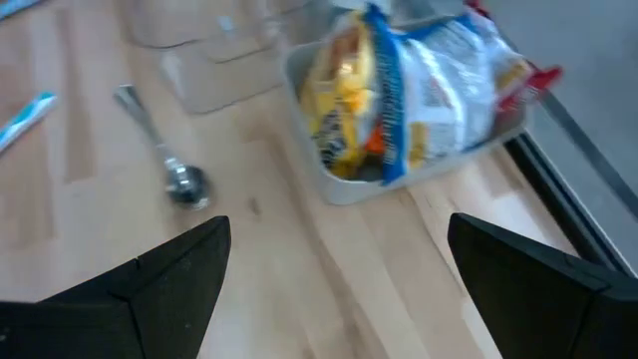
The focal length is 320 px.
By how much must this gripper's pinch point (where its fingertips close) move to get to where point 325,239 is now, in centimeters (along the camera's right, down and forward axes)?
(-0.3, 4.0, 19.3)

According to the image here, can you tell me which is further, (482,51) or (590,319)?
(482,51)

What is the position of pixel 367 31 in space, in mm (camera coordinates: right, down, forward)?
(38, -111, 248)

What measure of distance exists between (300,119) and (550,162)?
27.2cm

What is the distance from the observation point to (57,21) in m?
0.38

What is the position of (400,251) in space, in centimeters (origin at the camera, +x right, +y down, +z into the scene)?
(7.7, 7.0, 30.2)

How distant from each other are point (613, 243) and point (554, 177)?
0.257 feet

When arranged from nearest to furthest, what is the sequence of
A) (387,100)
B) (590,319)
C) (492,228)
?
(590,319) → (492,228) → (387,100)

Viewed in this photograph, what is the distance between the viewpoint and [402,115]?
236 mm

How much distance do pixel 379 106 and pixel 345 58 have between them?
45 millimetres

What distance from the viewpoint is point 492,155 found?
35.2 cm

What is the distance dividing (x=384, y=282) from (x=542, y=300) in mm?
232

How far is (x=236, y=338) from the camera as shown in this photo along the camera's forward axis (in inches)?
10.41

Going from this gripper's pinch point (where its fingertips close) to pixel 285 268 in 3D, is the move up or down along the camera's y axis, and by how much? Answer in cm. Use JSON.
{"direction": "down", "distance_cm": 6.3}

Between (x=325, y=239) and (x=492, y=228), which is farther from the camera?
(x=325, y=239)

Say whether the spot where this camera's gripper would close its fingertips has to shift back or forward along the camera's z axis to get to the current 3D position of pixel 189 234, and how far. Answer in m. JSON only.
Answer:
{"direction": "back", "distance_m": 0.021}

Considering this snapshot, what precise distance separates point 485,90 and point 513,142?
0.400 feet

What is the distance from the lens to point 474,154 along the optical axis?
29.4 centimetres

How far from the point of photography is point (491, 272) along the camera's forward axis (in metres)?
0.09

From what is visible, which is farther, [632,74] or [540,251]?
[632,74]

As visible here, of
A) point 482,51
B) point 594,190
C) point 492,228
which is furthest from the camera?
point 594,190

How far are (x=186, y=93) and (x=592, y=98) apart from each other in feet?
6.08

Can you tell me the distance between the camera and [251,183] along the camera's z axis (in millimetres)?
319

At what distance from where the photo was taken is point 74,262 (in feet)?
0.91

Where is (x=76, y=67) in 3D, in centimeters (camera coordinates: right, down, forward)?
(-26.8, -12.2, 35.7)

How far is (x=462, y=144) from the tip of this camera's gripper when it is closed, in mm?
184

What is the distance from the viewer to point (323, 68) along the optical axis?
0.875 ft
